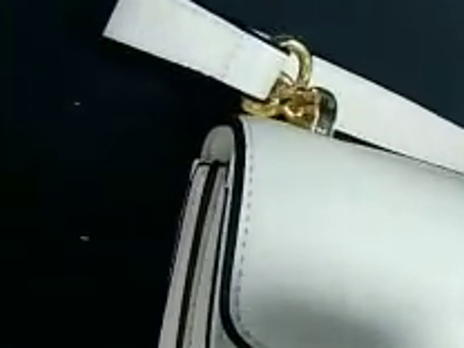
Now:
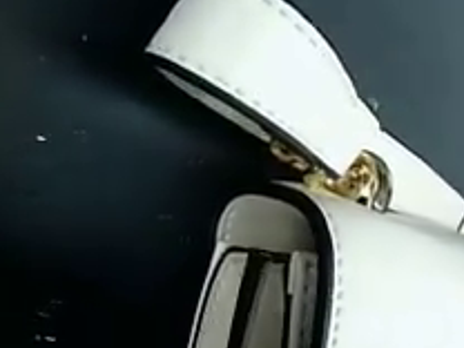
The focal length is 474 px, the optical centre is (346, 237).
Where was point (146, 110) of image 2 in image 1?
[133, 76]
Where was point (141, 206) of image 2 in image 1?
[133, 144]
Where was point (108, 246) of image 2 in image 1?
[108, 173]
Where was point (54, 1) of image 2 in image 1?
[60, 12]
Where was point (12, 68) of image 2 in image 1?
[36, 58]
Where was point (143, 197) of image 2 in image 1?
[135, 138]
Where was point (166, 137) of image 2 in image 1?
[150, 94]
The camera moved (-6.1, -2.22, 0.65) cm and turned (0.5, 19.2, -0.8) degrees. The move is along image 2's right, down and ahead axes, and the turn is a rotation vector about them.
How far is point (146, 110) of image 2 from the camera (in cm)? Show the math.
In image 1: (133, 76)
Lens distortion: too large to triangulate
Estimated depth ~ 9.6 cm
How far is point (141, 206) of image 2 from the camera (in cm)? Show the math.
In image 1: (133, 144)
Lens distortion: too large to triangulate
Estimated depth ~ 10.0 cm
